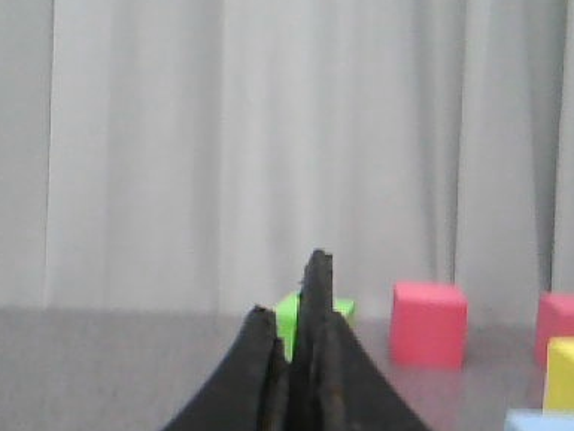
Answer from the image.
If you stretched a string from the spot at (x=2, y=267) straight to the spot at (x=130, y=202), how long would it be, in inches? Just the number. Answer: 5.9
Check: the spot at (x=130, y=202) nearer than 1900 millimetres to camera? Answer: yes
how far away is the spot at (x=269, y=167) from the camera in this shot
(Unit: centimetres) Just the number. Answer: 78.0
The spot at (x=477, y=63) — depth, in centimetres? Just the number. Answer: 74.5
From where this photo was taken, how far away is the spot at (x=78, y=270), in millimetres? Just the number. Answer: 783
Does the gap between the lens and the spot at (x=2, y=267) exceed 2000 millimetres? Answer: no
